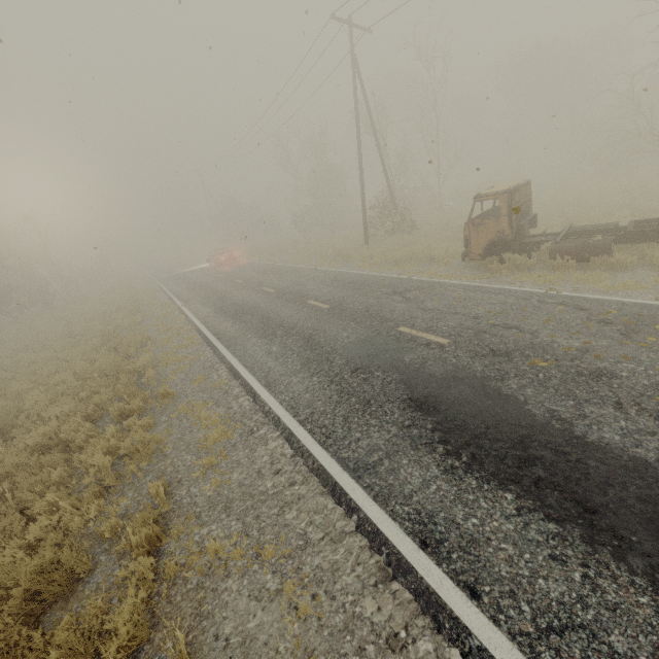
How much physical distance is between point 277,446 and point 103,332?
1559 cm

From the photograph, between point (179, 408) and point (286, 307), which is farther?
point (286, 307)

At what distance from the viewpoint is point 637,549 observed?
9.52 feet

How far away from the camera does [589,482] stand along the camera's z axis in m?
3.54

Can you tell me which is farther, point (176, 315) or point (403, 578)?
point (176, 315)

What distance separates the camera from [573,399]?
15.3ft

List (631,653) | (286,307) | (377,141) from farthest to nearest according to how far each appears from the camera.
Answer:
(377,141)
(286,307)
(631,653)

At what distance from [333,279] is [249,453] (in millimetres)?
10341

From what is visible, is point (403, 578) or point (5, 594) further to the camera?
point (5, 594)

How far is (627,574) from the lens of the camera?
2771 millimetres

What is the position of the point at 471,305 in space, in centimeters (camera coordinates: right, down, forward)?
(369, -63, 859)

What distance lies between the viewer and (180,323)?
49.3ft

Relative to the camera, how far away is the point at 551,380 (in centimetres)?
512

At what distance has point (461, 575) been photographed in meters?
3.11

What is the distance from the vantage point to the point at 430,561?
328 cm

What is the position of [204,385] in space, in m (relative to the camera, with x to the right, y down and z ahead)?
(-3.25, 1.46, 8.57)

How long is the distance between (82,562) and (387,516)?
13.2 ft

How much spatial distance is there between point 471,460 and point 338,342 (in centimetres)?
468

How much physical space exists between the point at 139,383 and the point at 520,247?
13194mm

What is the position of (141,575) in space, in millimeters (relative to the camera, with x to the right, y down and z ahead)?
(-2167, 2831, 3799)

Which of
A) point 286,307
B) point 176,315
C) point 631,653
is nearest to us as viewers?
point 631,653

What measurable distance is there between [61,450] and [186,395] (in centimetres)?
281

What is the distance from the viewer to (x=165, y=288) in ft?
84.2
